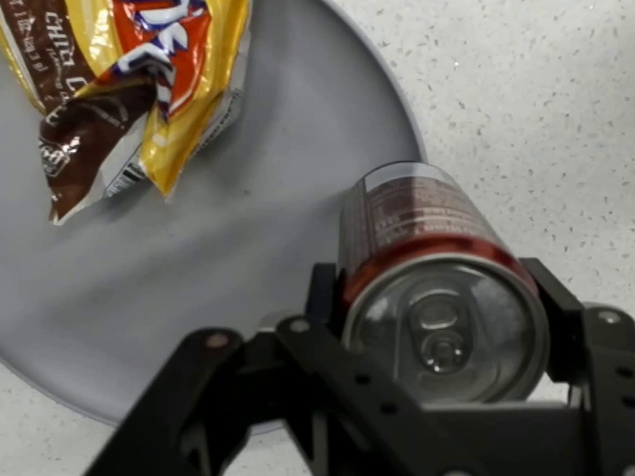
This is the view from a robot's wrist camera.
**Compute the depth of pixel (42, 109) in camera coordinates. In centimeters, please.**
The depth is 23.6cm.

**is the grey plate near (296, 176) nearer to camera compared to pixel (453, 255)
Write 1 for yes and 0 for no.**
0

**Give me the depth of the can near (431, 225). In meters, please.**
0.145m.

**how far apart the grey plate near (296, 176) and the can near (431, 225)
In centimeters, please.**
I'd say 12.1cm.

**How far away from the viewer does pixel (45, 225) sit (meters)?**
It's 0.280m away.

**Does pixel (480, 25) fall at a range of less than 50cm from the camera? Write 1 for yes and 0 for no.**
1

